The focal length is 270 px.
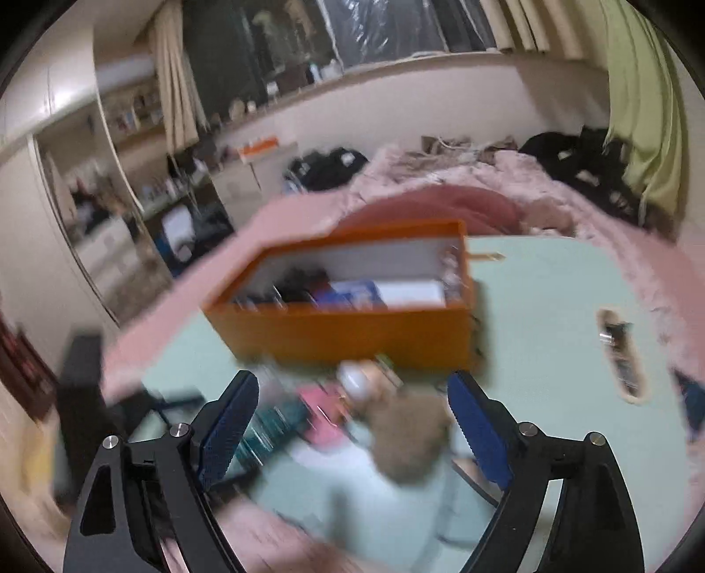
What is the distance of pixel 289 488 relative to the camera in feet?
0.519

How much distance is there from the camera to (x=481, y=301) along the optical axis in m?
0.250

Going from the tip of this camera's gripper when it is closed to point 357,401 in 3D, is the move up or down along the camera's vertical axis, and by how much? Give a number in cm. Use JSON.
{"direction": "down", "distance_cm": 3.6}

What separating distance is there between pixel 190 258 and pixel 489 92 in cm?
199.9

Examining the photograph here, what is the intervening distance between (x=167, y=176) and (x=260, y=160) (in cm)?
112.1

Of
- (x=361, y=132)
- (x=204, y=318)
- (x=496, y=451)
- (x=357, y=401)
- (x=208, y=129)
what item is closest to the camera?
(x=496, y=451)

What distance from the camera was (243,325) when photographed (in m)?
0.242

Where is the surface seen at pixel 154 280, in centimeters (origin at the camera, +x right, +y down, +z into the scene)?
(-142.7, -14.7, 157.3)

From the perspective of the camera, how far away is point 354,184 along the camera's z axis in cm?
104.7

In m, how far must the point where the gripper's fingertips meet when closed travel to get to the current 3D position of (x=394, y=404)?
0.054

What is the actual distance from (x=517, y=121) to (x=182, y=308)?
157.5 centimetres

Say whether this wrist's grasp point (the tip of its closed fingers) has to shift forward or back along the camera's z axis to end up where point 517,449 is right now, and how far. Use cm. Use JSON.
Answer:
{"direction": "back", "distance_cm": 7.2}

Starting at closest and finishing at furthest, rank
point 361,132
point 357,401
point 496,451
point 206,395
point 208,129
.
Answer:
1. point 496,451
2. point 357,401
3. point 206,395
4. point 361,132
5. point 208,129

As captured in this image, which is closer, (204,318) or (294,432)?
(294,432)

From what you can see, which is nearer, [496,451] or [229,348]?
[496,451]

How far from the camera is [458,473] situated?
0.138m

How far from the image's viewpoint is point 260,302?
0.982 feet

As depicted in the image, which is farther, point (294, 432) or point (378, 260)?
point (378, 260)

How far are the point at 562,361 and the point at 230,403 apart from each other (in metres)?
0.232

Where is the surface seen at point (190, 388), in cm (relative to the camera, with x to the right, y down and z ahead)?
(-19.0, 10.3, 26.6)

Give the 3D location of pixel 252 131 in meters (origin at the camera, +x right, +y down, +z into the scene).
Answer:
(-0.688, -1.177, 1.513)

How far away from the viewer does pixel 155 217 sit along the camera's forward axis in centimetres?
151.5

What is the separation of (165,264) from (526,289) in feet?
6.889

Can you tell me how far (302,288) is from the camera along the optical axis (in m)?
0.308

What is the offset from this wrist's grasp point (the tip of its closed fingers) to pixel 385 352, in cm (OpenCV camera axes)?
(2.5, 0.5, 8.2)

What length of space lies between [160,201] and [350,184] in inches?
59.48

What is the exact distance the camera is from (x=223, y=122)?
1.593m
